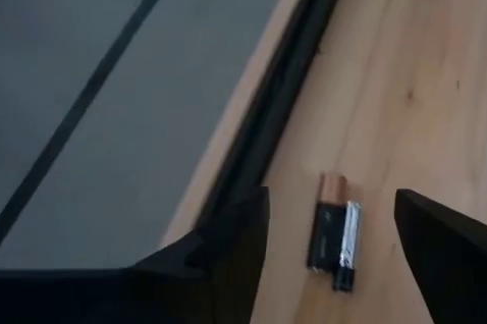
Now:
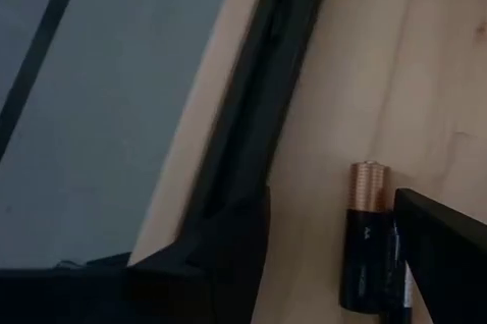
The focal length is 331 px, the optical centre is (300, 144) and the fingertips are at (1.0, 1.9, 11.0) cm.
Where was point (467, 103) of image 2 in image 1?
[398, 141]
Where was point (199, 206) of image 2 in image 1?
[212, 204]
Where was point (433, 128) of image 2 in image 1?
[375, 155]
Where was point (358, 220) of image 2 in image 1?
[322, 208]
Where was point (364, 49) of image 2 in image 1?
[333, 104]
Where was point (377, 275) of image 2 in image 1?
[333, 245]
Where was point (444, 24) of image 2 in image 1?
[386, 91]
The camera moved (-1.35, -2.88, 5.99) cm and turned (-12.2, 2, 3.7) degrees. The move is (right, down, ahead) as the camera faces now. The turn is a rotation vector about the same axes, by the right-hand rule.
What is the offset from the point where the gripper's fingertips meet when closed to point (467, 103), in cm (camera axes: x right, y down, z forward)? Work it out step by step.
In image 1: (398, 141)
Lens distortion: small
Without the rotation = (398, 141) rotated by (12.2, -2, -3.7) degrees = (385, 64)
Shift in x = 385 − 467 = -82 px
Pixels from centre = 385 − 300 = 85 px
Depth = (focal length × move right − pixels from centre × move ahead) / shift = (331 × (-1.35) − 85 × 5.99) / (-82) = (-446.85 − 509.15) / (-82) = -956 / (-82) = 11.7 cm
Right of the camera = (x − centre x) × depth / focal length = (467 − 300) × 11.7 / 331 = 5.9 cm
Down from the camera = (y − centre y) × depth / focal length = (103 − 144) × 11.7 / 331 = -1.4 cm
Offset = (right, down, depth) − fingertips = (5.9, -1.4, 11.7) − (1.0, 1.9, 11.0) = (4.9, -3.3, 0.7) cm
Would the fingertips close on that exact spot? no
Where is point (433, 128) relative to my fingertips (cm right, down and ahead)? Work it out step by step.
In image 1: (375, 155)
Lens distortion: small
Without the rotation = (375, 155) rotated by (12.2, -2, -3.7) degrees = (362, 80)
Shift in x = 362 − 433 = -71 px
Pixels from centre = 362 − 300 = 62 px
Depth = (focal length × move right − pixels from centre × move ahead) / shift = (331 × (-1.35) − 62 × 5.99) / (-71) = (-446.85 − 371.38) / (-71) = -818.23 / (-71) = 11.5 cm
Right of the camera = (x − centre x) × depth / focal length = (433 − 300) × 11.5 / 331 = 4.6 cm
Down from the camera = (y − centre y) × depth / focal length = (128 − 144) × 11.5 / 331 = -0.6 cm
Offset = (right, down, depth) − fingertips = (4.6, -0.6, 11.5) − (1.0, 1.9, 11.0) = (3.6, -2.5, 0.5) cm
Would the fingertips close on that exact spot? no
